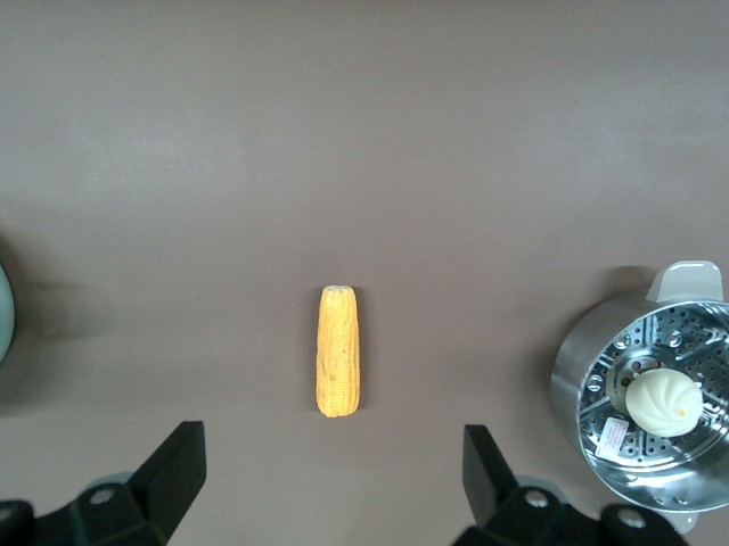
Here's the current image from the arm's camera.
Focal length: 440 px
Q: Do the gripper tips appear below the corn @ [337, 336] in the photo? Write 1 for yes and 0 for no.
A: 1.
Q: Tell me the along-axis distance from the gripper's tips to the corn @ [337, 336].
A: 33.7 centimeters.
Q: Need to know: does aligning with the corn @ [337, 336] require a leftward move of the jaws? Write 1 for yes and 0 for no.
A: 1
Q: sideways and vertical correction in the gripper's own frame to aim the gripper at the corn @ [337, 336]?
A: Left by 2.0 centimeters and down by 5.0 centimeters.
